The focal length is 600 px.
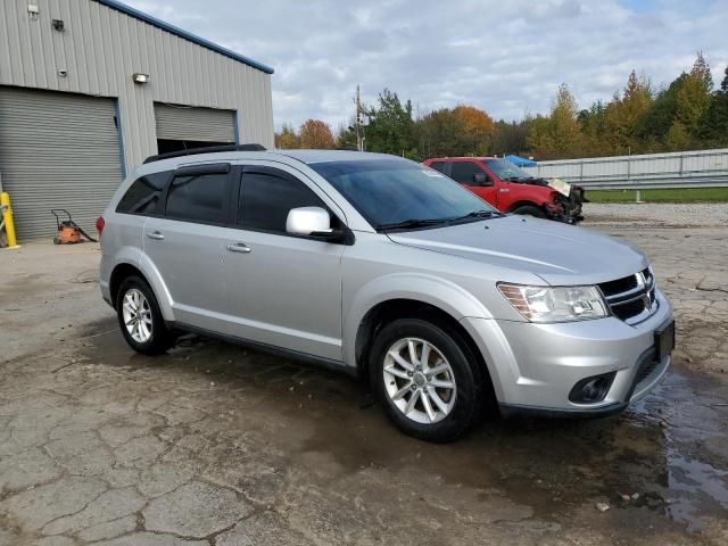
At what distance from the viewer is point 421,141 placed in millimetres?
64438

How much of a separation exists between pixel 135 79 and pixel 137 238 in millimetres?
13225

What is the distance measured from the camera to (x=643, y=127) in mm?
53844

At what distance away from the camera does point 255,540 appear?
8.85 feet

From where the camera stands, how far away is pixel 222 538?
8.92 feet

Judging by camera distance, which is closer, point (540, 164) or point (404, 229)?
point (404, 229)

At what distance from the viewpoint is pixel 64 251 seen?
43.4 ft

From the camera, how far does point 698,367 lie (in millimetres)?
4684

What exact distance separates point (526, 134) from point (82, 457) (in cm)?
6859

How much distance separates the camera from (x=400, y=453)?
3480 mm

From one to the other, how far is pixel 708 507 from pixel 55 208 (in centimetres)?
1651

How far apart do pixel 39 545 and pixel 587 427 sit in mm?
3070

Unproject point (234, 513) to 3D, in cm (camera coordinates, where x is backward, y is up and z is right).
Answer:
(-291, -117, -63)

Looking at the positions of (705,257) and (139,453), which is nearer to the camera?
(139,453)

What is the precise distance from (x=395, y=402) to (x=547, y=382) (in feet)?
3.24

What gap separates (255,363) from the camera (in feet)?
17.0

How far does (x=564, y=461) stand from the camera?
335 centimetres

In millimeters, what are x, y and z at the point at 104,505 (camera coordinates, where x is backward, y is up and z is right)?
(-3006, -1169, -1306)

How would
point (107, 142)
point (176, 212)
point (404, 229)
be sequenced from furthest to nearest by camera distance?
1. point (107, 142)
2. point (176, 212)
3. point (404, 229)

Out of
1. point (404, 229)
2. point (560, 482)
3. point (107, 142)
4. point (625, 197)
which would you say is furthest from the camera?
point (625, 197)

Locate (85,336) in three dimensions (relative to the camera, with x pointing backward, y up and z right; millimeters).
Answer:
(-6297, -664, -2927)

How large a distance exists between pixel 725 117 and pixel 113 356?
5423 centimetres
